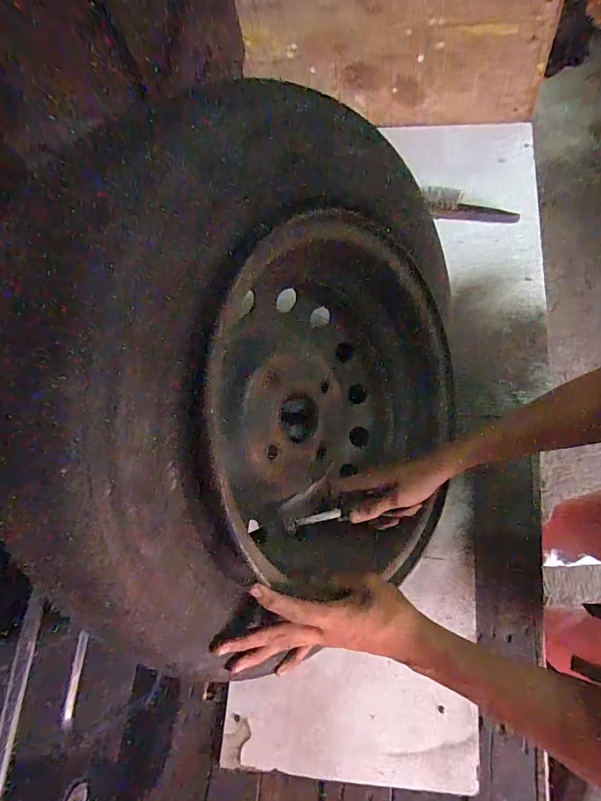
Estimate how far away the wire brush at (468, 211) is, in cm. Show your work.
Opposite edges: (426, 207), (519, 214)
Physical size across the line of sight ~ 17.6 cm
Size in pixels = sqrt((519 - 426)**2 + (214 - 207)**2) = 93 px
Focal length ~ 430 px
Depth = focal length * physical size / size in pixels = 430 * 17.6 / 93 = 81.4 cm
